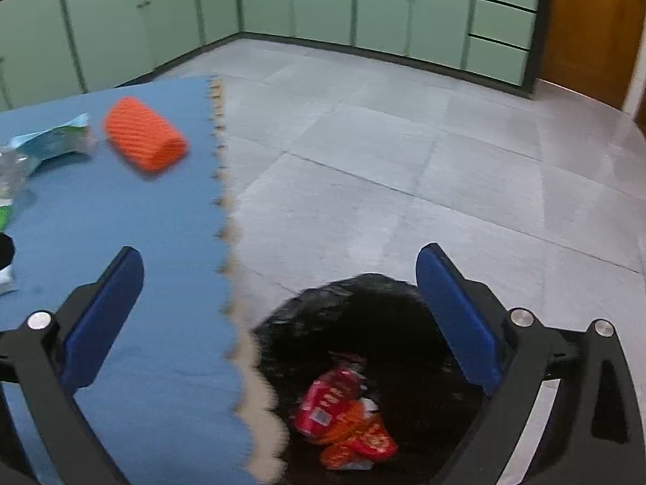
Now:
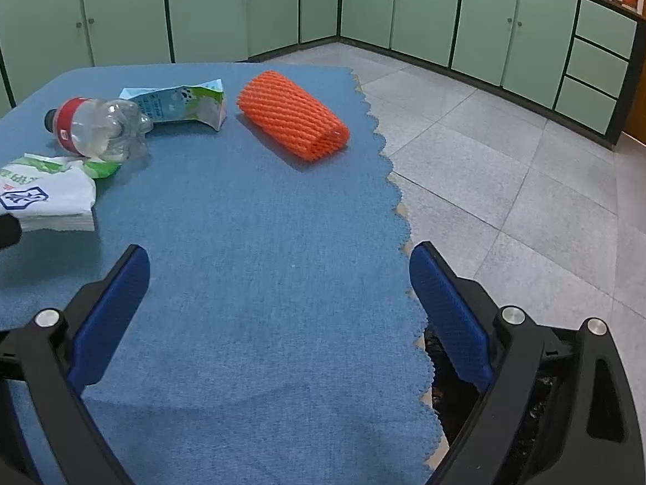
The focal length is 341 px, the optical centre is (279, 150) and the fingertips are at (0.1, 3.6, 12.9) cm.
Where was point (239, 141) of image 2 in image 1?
[105, 163]
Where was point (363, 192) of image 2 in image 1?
[194, 191]
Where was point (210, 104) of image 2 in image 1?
[79, 137]
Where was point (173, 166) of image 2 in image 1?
[54, 196]
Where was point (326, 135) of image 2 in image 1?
[166, 147]
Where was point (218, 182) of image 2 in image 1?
[86, 202]
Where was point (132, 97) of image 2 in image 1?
[21, 143]
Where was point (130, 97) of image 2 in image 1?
[19, 143]
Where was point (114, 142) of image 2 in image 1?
[6, 184]
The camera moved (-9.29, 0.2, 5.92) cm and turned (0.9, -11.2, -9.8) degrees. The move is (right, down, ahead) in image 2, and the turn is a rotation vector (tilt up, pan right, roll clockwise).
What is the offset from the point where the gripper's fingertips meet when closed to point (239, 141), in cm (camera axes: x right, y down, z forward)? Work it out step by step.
Same point in image 1: (105, 163)
Lens distortion: too large to triangulate
Depth ≈ 34.4 cm
Right of the camera = (x − centre x) × depth ÷ focal length = (239 − 279) × 34.4 ÷ 341 = -4.0 cm
Down from the camera = (y − centre y) × depth ÷ focal length = (141 − 150) × 34.4 ÷ 341 = -0.9 cm
Offset = (right, down, depth) − fingertips = (-4.0, -0.9, 34.4) − (0.1, 3.6, 12.9) = (-4.1, -4.5, 21.5) cm
Between the fingers? no
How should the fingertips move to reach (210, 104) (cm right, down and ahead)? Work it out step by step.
Same point in image 1: (79, 137)
Lens distortion: too large to triangulate
Depth ≈ 34.8 cm
Right of the camera ≈ -7.2 cm
Down from the camera ≈ -4.7 cm
Offset = (right, down, depth) − fingertips = (-7.2, -4.7, 34.8) − (0.1, 3.6, 12.9) = (-7.3, -8.3, 21.9) cm
Between the fingers? no
